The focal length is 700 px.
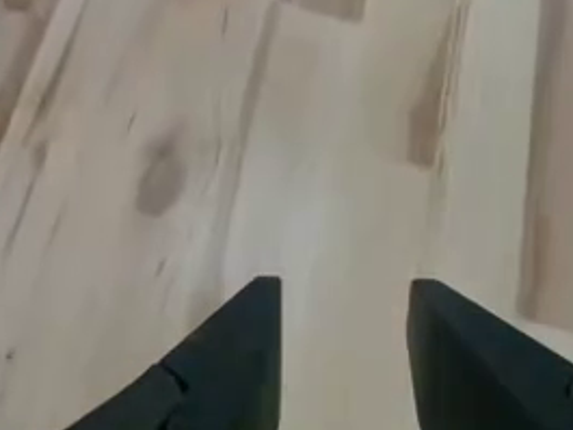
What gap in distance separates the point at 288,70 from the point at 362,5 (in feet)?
0.17

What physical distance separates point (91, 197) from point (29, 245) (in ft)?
0.10

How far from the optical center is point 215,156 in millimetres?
291

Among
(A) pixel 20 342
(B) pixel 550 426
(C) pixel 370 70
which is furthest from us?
(C) pixel 370 70

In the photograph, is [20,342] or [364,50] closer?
[20,342]

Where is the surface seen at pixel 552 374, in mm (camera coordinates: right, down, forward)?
(28, 17, 74)

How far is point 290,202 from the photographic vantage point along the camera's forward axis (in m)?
0.29

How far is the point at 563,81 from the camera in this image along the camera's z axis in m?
0.34

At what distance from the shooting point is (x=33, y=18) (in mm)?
295

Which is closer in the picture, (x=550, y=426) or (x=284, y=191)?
(x=550, y=426)

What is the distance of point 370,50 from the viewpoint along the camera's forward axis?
32.2 cm

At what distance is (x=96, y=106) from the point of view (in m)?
0.29

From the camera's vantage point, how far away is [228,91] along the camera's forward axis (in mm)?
302

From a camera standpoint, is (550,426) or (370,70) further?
(370,70)

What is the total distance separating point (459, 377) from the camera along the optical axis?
83mm

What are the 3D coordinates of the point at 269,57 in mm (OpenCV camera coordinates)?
(-8, -71, 311)

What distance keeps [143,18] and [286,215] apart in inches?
4.25

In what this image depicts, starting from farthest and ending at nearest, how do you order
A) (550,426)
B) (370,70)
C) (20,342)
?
(370,70), (20,342), (550,426)

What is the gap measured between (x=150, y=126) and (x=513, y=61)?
17.7cm

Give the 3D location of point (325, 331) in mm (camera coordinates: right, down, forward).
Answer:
(15, 46, 277)

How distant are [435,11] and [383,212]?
0.360ft

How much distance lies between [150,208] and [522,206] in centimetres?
16.3

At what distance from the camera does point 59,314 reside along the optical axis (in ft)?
0.85
